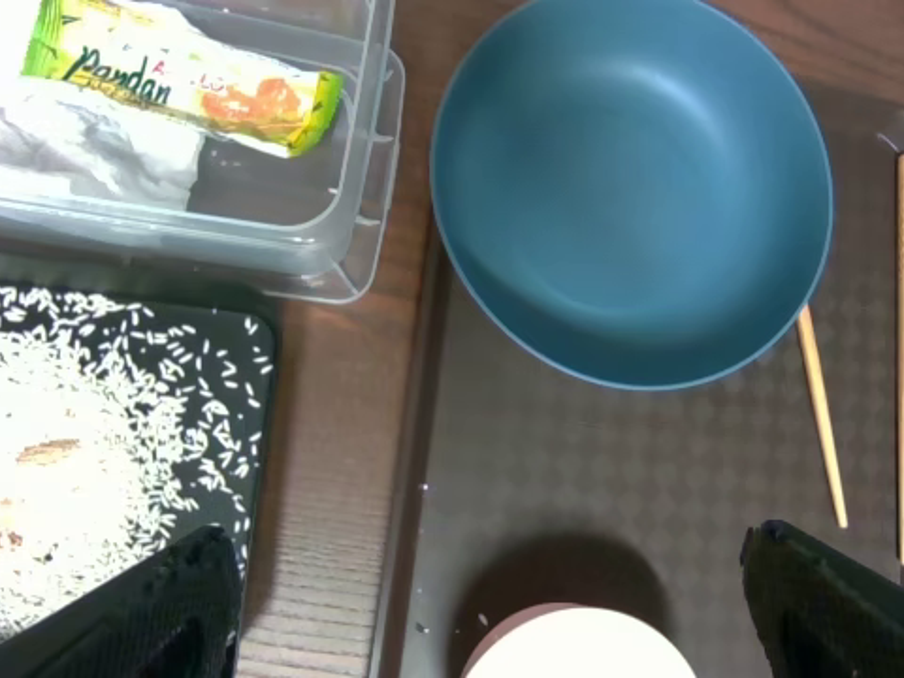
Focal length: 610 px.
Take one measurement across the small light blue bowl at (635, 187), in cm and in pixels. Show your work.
Actual span ≈ 19.8 cm
Edge pixels: (434, 194), (831, 194)
Span in pixels = 831 - 434 = 397 px
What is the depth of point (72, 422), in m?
0.283
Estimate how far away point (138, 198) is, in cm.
27.9
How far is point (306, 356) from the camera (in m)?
0.306
